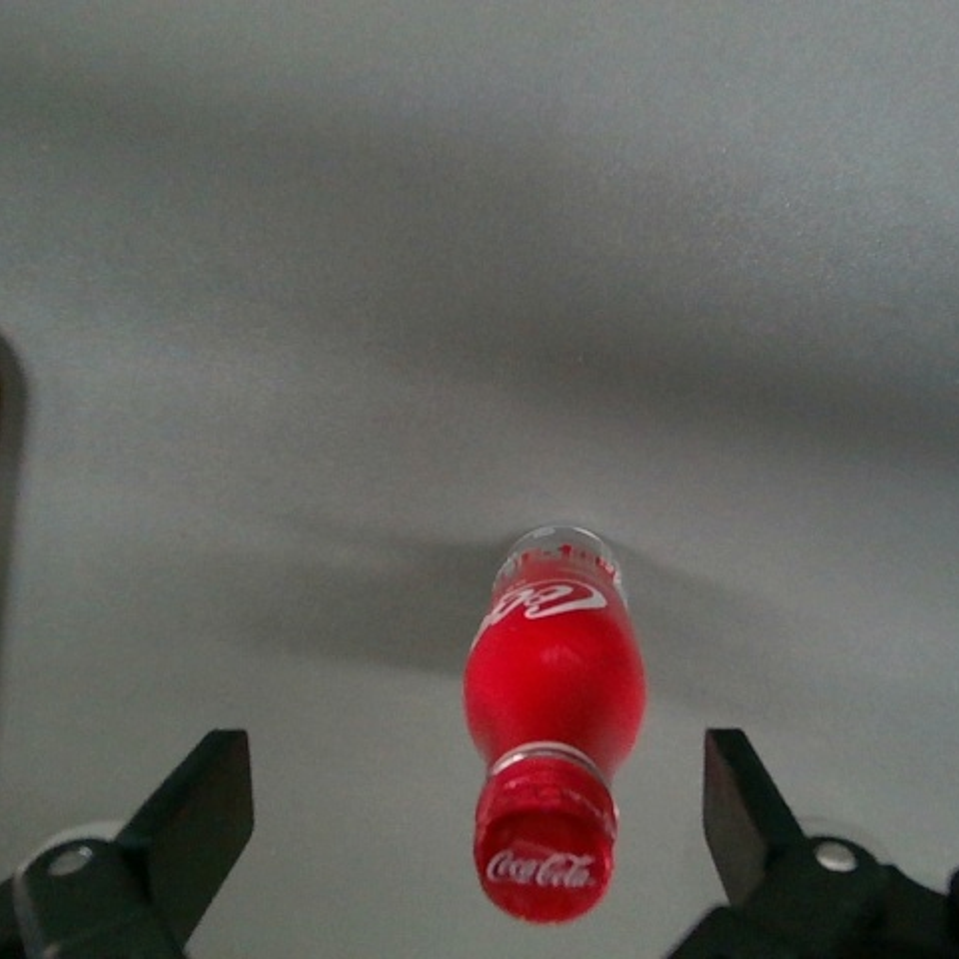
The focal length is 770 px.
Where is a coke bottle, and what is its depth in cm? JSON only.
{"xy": [554, 760], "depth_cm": 15.0}
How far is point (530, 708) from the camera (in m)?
0.177
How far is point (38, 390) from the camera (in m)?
0.320
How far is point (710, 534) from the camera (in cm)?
31.4
